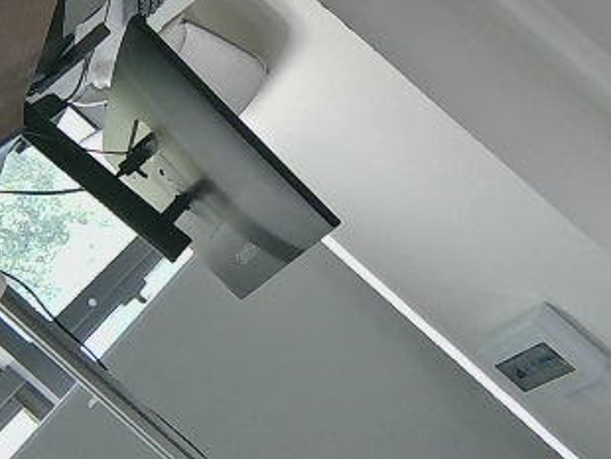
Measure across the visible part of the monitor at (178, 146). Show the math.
True size ≈ 31.2 cm
Endpoints: (113, 79), (290, 261)
Size in the image = √((290 - 113)² + (261 - 79)²) = 254 px
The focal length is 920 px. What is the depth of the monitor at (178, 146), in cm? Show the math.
Depth = focal length · true size / size in the image = 920 · 31.2 / 254 = 113.0 cm
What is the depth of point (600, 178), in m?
2.405
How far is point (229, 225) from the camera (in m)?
1.171
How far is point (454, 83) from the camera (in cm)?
238.4
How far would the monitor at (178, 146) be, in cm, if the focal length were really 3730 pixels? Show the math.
Depth = focal length · true size / size in the image = 3730 · 31.2 / 254 = 458.2 cm
